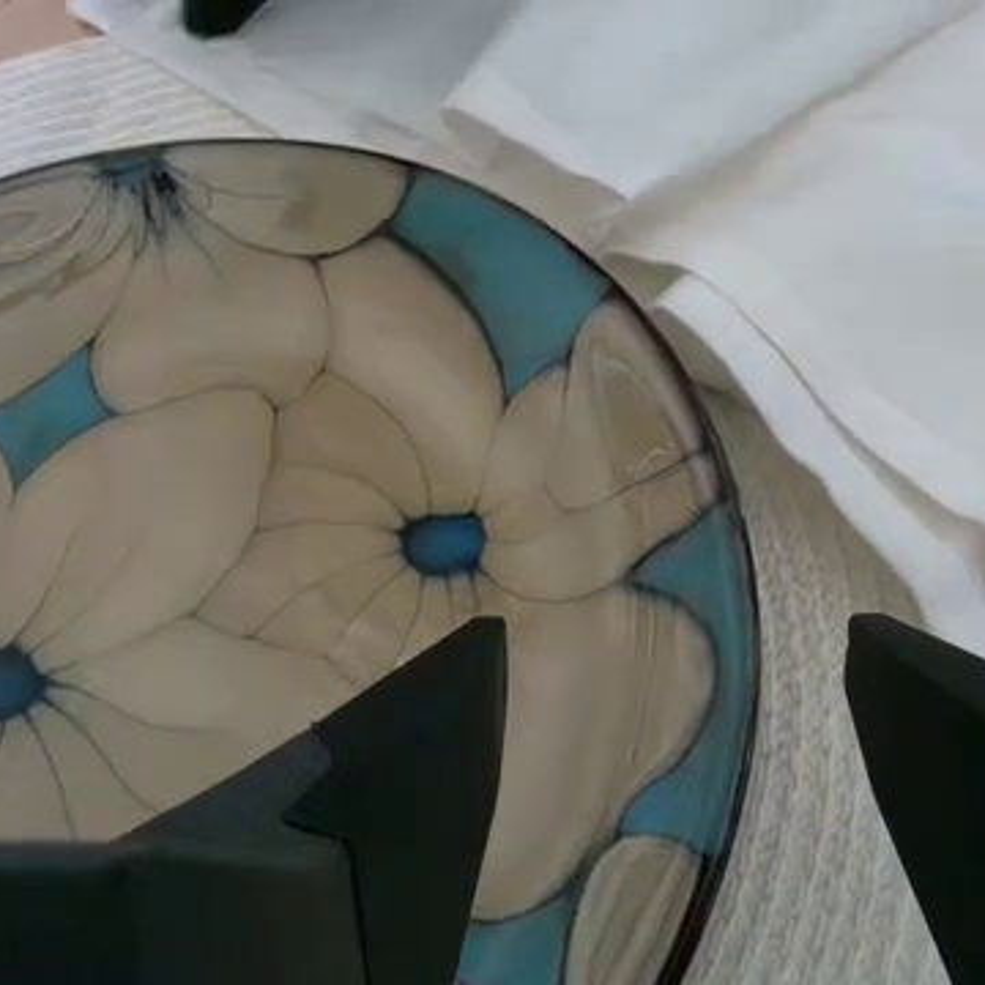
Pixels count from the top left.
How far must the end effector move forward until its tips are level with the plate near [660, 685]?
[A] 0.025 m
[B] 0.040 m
[A]

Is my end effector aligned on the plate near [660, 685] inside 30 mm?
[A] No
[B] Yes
[B]

